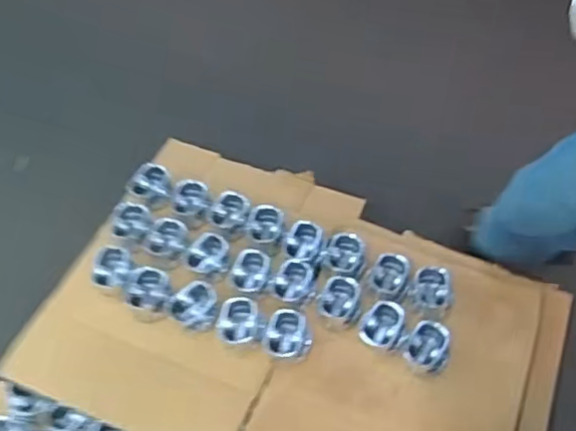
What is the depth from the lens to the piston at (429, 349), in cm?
96.6
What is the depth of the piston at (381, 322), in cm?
99.0
